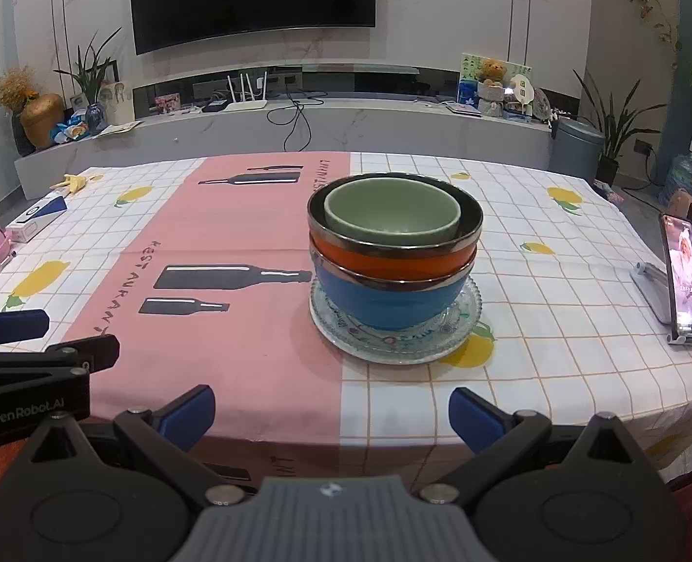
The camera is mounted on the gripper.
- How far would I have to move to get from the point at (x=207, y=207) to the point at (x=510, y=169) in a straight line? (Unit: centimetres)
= 55
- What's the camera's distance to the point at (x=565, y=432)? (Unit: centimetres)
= 8
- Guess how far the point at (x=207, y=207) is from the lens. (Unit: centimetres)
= 49
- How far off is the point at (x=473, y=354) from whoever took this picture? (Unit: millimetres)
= 287
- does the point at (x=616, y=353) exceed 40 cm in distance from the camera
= no
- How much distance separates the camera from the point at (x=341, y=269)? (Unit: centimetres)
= 23
